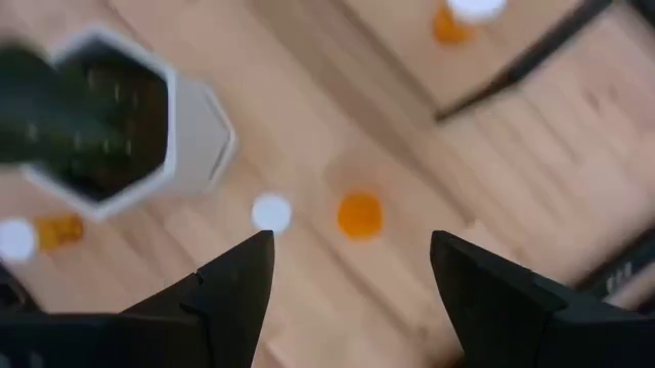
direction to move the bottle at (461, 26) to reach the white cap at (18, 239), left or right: left
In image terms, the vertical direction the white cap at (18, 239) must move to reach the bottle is up.
